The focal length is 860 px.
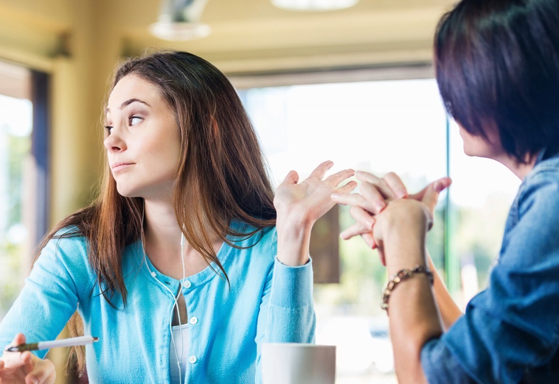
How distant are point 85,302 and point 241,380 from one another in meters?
0.37

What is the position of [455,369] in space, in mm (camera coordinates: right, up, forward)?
(206, -208, 1010)

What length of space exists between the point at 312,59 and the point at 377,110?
0.53 metres

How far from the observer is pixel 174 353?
1.65 meters

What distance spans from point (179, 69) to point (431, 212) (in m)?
0.82

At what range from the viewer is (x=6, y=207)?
507 centimetres

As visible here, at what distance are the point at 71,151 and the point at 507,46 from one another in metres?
4.60

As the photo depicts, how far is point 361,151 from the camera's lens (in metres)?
5.35

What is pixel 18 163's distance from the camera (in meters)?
5.16

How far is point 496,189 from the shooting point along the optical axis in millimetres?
5103

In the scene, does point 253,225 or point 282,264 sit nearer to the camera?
point 282,264

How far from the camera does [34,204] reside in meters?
5.20

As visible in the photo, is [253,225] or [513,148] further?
[253,225]

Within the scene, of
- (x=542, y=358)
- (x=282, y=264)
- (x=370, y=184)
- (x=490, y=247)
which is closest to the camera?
(x=542, y=358)

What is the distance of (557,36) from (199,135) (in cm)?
88

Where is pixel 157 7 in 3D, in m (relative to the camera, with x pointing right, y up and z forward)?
(-0.76, 1.15, 5.37)

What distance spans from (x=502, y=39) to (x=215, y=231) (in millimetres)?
829

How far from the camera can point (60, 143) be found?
17.4 feet

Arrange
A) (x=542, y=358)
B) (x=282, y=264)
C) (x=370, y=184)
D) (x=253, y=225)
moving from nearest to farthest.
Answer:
(x=542, y=358) < (x=370, y=184) < (x=282, y=264) < (x=253, y=225)

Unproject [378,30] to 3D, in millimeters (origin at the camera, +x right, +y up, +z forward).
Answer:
(602, 981, 5233)

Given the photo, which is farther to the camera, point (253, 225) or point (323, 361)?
point (253, 225)

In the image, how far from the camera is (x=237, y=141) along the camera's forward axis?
1.89 metres

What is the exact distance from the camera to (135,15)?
17.8 feet
